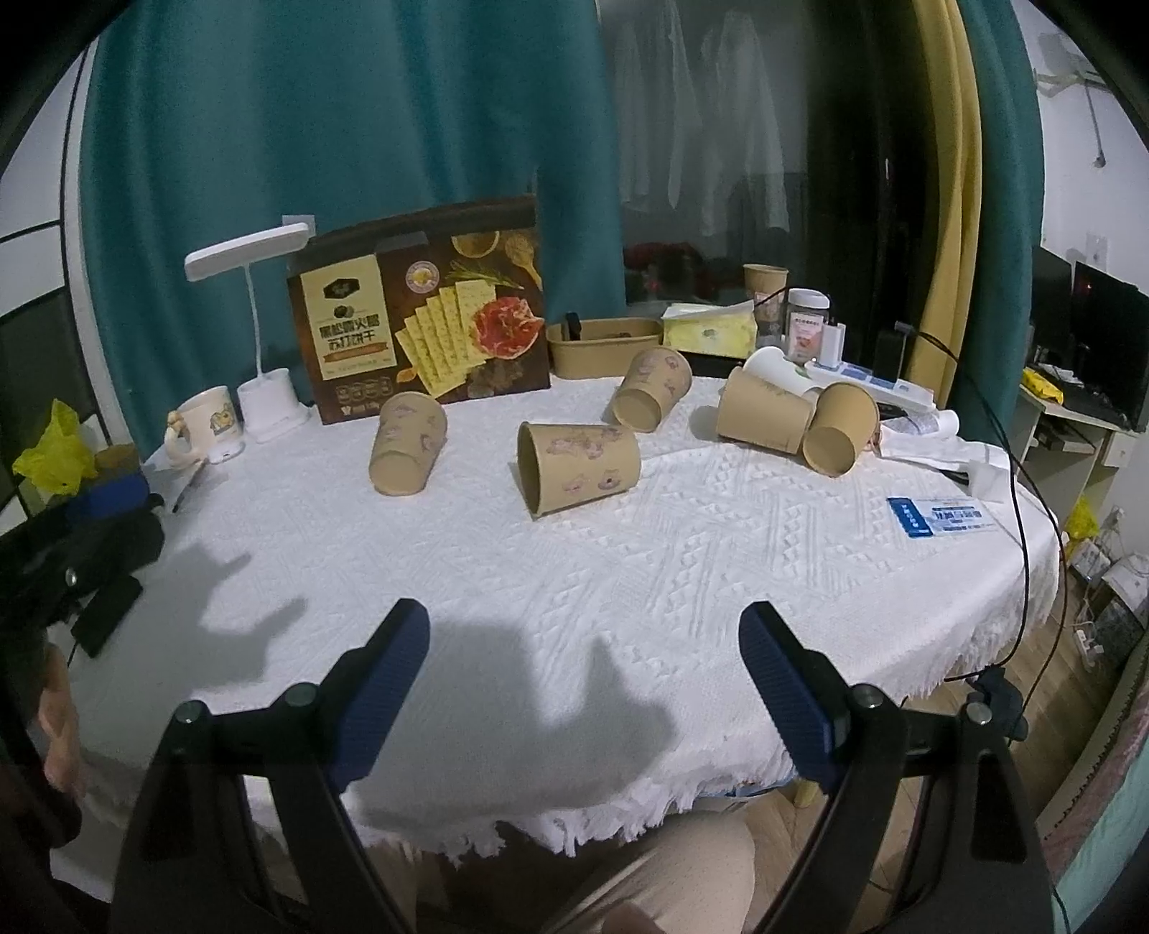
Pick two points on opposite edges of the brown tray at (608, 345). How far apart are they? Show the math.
True size ≈ 14.8 cm
Opposite edges: (550, 351), (659, 343)
Apparent size = √((659 - 550)² + (351 - 343)²) = 109 px
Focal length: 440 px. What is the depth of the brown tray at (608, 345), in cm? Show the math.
Distance from the camera = focal length × true size / apparent size = 440 × 14.8 / 109 = 59.7 cm
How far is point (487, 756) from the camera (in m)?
0.186
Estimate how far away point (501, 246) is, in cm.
46.6
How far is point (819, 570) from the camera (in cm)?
27.2
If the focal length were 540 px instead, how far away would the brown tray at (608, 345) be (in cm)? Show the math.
Distance from the camera = focal length × true size / apparent size = 540 × 14.8 / 109 = 73.3 cm
